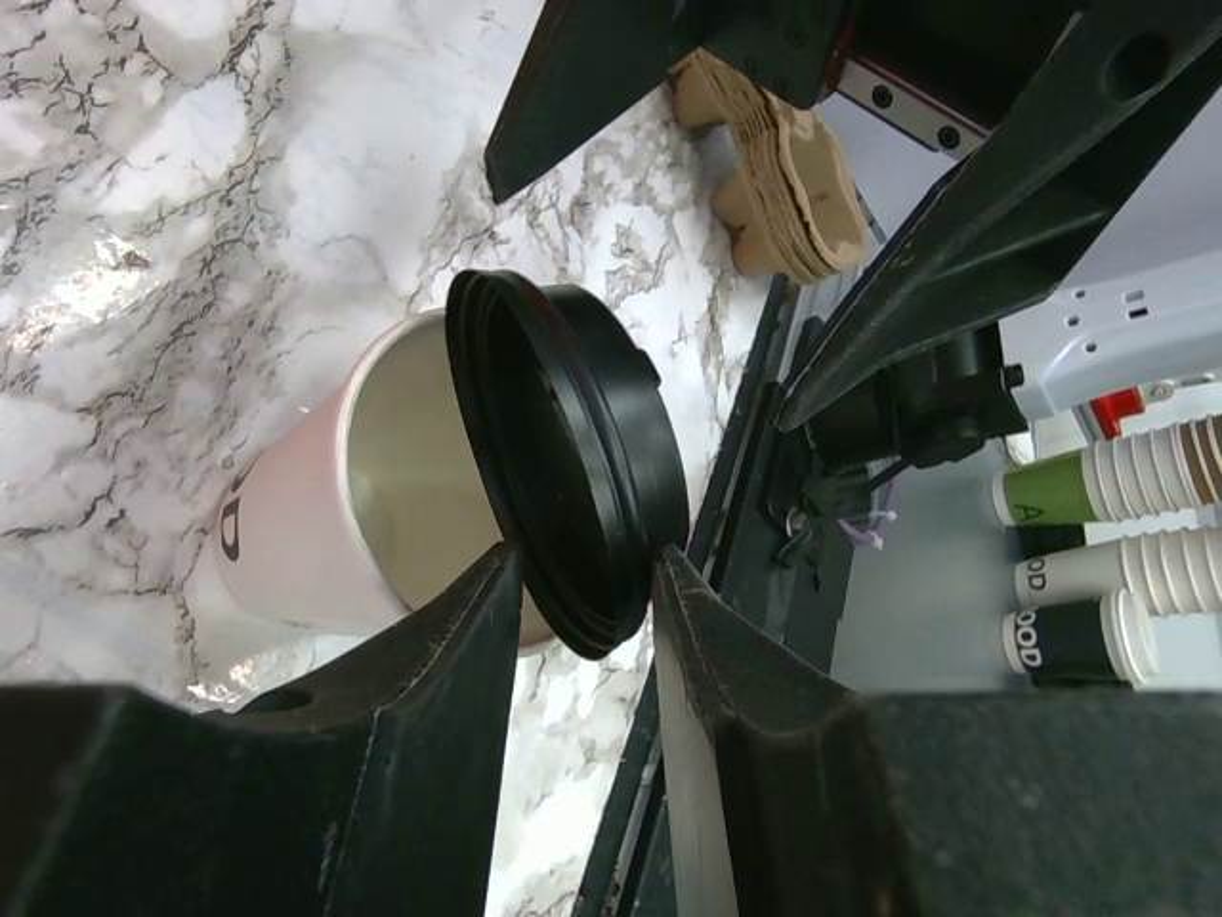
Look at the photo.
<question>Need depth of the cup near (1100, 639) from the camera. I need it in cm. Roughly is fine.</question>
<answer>Around 70 cm.</answer>
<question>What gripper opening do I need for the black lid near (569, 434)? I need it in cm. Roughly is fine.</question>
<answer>Around 4 cm.</answer>
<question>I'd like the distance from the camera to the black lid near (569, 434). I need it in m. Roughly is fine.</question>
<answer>Around 0.14 m.</answer>
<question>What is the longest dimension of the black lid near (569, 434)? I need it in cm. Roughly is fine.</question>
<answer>Around 8 cm.</answer>
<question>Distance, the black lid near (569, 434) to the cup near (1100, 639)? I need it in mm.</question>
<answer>Around 745 mm.</answer>
